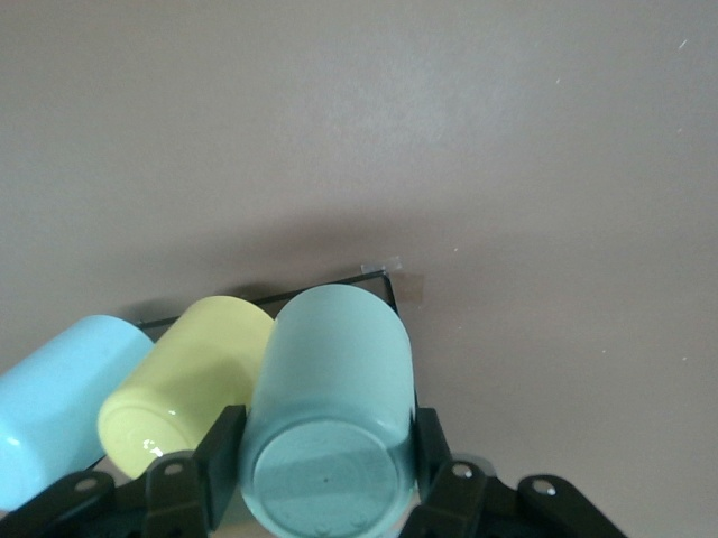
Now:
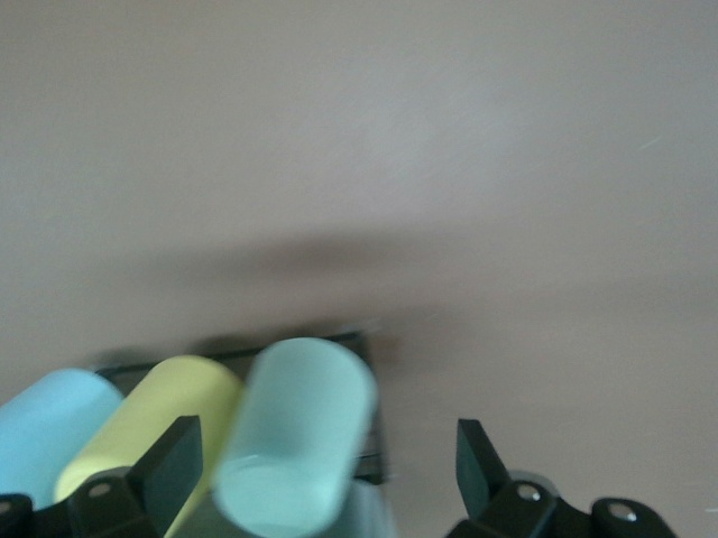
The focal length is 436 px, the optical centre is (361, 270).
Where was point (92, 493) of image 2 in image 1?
on the gripper
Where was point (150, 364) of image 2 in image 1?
[176, 316]
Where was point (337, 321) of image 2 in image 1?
[359, 260]
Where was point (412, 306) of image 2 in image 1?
[434, 241]
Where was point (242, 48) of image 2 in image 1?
out of view
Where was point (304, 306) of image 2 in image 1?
[325, 247]
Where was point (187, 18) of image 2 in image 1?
out of view
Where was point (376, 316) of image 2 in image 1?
[398, 253]
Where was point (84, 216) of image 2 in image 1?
[99, 170]
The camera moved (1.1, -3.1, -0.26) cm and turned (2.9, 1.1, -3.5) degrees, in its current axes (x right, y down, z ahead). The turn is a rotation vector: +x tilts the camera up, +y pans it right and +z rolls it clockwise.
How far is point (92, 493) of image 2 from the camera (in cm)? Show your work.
Same point in image 1: it moves with the camera, so can't triangulate
Depth ≈ 10.3 cm
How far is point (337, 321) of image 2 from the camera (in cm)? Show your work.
Same point in image 1: (359, 260)
Lens distortion: small
Without the rotation = (359, 260) rotated by (-2.9, -1.1, 3.5) degrees = (351, 282)
Shift in y = 282 − 321 = -39 px
Pixels from centre = 282 − 270 = 12 px
Depth = (focal length × move down − pixels from centre × move ahead) ÷ shift = (436 × (-3.1) − 12 × (-0.26)) ÷ (-39) = (-1351.6 − (-3.12)) ÷ (-39) = -1348.48 ÷ (-39) = 34.6 cm
